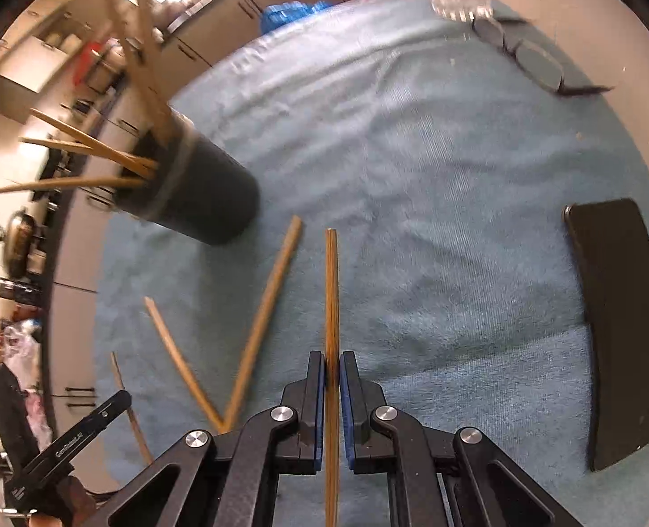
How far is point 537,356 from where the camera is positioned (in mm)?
108

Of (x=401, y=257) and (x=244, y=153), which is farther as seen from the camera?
(x=244, y=153)

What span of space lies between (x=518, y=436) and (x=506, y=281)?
0.287ft

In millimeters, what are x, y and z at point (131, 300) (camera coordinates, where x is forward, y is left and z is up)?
(282, 244, -41)

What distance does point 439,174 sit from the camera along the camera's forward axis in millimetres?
160

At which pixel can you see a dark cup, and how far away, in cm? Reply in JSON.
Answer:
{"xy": [203, 202], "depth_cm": 18.5}

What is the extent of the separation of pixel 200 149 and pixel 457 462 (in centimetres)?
22.0

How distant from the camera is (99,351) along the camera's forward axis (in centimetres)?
30.7

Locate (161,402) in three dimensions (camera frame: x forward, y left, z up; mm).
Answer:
(217, 168, -137)

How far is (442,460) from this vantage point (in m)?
0.056

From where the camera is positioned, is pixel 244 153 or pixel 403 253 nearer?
pixel 403 253

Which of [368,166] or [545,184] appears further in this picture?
[368,166]

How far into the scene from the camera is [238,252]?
21.5cm

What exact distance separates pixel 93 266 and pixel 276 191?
3.348 ft

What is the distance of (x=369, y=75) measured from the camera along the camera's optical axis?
0.689 ft

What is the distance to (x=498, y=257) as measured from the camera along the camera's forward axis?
0.435ft

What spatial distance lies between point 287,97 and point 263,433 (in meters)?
0.289

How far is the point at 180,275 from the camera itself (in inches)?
9.57

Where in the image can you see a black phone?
[619,327]
